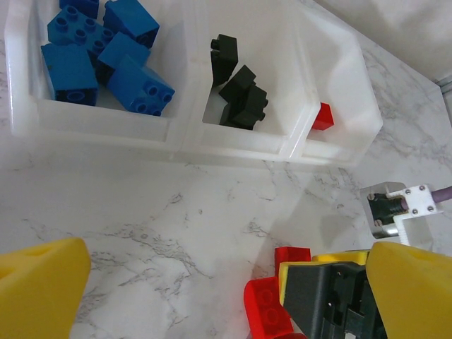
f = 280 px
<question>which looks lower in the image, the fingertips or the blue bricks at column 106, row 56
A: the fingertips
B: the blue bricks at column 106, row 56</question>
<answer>A: the fingertips</answer>
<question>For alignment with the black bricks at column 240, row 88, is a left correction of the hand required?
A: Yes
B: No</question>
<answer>B: No</answer>
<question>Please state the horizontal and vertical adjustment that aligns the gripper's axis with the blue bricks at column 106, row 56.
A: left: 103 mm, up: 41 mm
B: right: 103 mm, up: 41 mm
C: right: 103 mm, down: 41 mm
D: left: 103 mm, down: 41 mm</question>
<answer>A: left: 103 mm, up: 41 mm</answer>
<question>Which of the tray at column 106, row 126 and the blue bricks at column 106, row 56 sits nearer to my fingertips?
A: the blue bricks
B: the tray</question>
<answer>B: the tray</answer>
